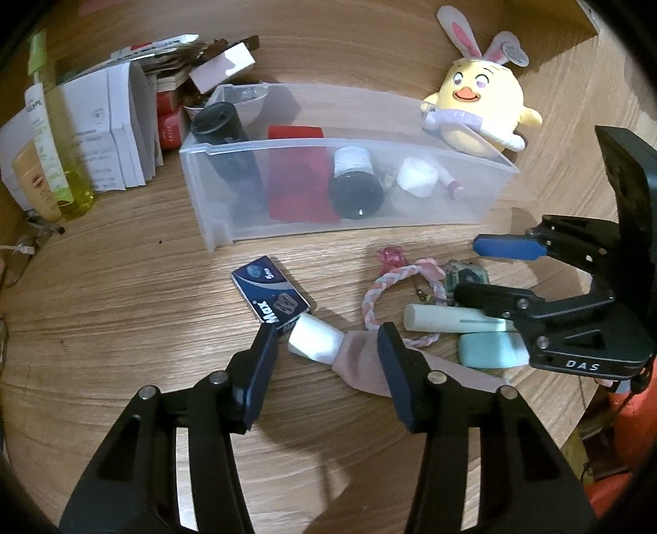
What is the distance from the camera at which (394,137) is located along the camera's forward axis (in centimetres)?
29.0

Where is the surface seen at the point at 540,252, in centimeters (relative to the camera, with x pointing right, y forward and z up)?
(15.1, 13.2, 1.0)

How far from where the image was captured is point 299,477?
8.7 centimetres

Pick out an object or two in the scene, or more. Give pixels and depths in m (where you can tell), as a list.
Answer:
- white cap (329,347): 0.113 m
- blue Max box (271,298): 0.138 m
- yellow-green bottle (62,144)
- clear plastic bin (230,230)

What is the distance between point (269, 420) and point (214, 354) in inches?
1.80

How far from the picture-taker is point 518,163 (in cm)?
33.0

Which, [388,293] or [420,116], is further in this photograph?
[420,116]

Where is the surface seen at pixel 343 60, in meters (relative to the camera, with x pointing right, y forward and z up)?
(0.022, 0.288, 0.309)

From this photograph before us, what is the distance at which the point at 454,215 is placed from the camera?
20.4 centimetres

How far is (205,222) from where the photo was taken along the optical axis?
0.462ft

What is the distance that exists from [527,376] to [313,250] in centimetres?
18.5

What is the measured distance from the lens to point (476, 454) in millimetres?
95

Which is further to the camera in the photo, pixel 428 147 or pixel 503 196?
pixel 503 196

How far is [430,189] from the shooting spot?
6.74 inches

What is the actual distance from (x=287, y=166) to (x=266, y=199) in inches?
1.00

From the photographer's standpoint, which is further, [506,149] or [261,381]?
[506,149]

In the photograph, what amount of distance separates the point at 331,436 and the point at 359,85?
1.438ft

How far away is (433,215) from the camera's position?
19.7 centimetres
